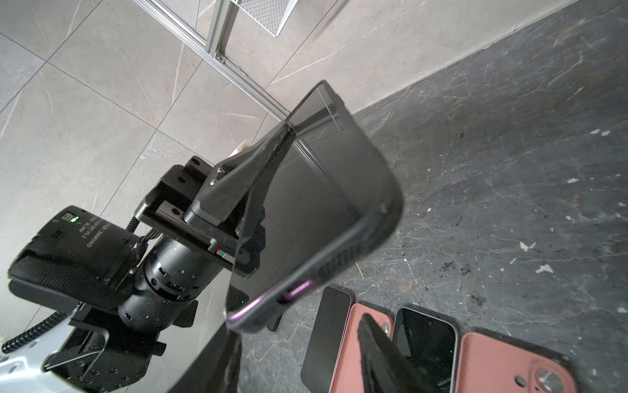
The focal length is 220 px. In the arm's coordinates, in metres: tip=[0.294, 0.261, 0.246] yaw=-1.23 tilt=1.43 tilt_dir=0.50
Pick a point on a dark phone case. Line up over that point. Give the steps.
Dark phone case: at (363, 238)
Going straight down, the gripper lands at: (297, 322)
Gap right in the image ≈ 0.055 m
Gap up in the image ≈ -0.008 m, after correcting for the viewing angle (in raw pixels, the point is above the landing spot)
Image right, in the arm's axes = (cos(yaw), sin(yaw)) = (cos(-1.23), sin(-1.23)) = (0.334, -0.942)
Image up, in the arm's axes = (-sin(yaw), cos(yaw)) = (0.942, 0.334)
Move = gap right · image right + gap up · image up = 0.055 · (0.334, -0.942) + (-0.008) · (0.942, 0.334) = (0.011, -0.054) m
New position = tip + move = (0.294, 0.261) + (0.011, -0.054) = (0.305, 0.207) m
Distance to move = √(0.011² + (-0.054)²) = 0.055 m
Lined up to begin with (within 0.02 m)? 0.055 ≥ 0.02, so no
